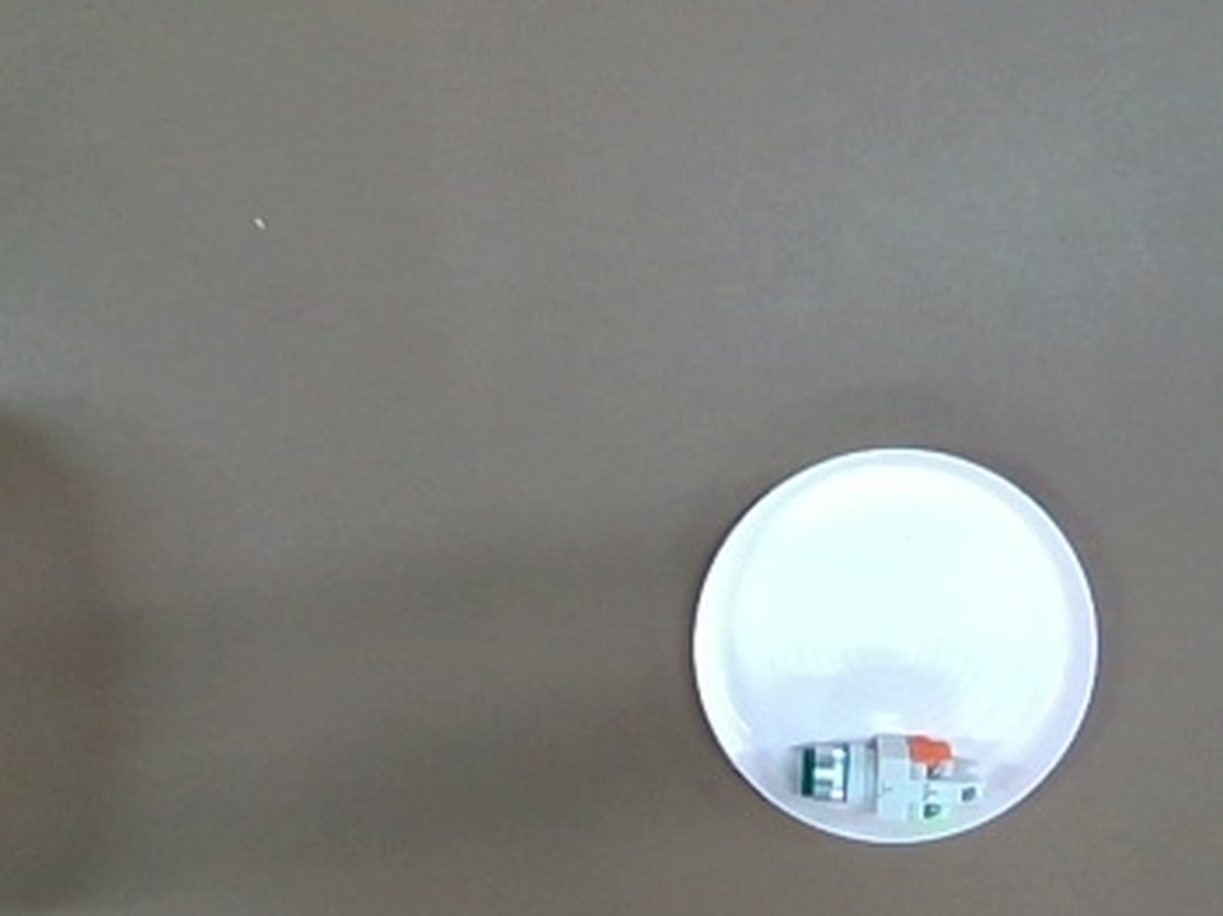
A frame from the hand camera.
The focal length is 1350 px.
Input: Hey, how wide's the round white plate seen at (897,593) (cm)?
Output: About 18.5 centimeters, judging by the image.
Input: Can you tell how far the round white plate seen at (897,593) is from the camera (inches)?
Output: Its depth is about 24.8 inches.
